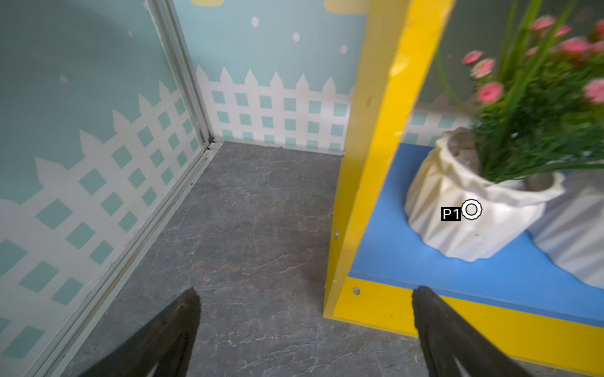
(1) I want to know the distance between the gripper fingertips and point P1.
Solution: 14.6 cm
